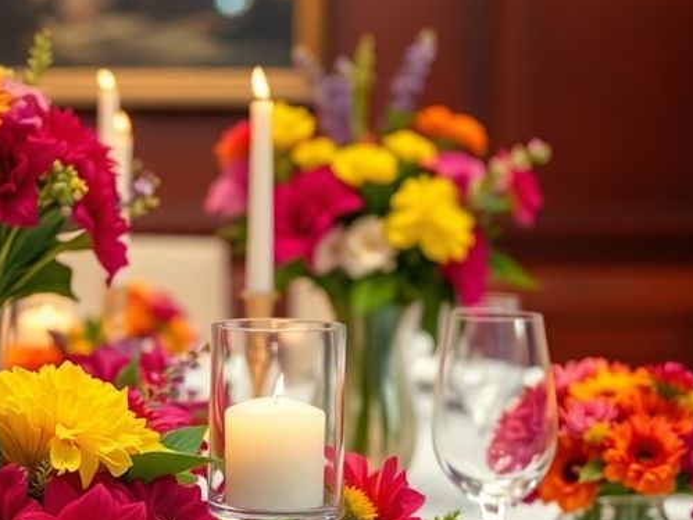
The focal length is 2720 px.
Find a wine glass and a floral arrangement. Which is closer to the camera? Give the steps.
Wine glass: at (493, 442), depth ≈ 175.7 cm
Floral arrangement: at (383, 189), depth ≈ 227.5 cm
Compare the depths: 175.7 < 227.5
Answer: wine glass
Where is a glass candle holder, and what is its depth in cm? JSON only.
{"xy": [277, 420], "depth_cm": 154.0}
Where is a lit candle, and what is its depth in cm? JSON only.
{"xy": [261, 187], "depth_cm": 214.8}
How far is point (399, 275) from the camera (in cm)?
226.6
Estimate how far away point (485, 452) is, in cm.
175.7
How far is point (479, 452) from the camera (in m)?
1.76
